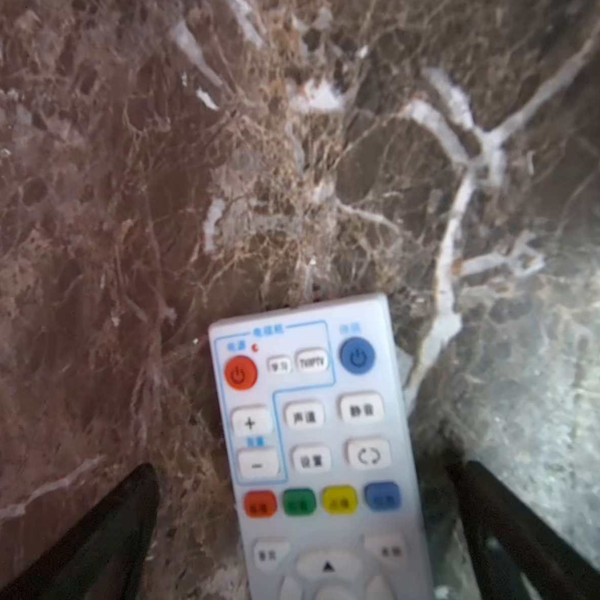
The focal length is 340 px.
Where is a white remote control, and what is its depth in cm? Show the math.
Location: (307, 380)
Endpoints: (232, 473), (410, 445)
Size in pixels = sqrt((410 - 232)^2 + (473 - 445)^2) = 180 px
Actual size ≈ 4.8 cm
Distance = focal length * actual size / size in pixels = 340 * 4.8 / 180 = 9.1 cm
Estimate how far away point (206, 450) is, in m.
0.112
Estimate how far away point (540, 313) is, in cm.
9.1
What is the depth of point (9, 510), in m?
0.129
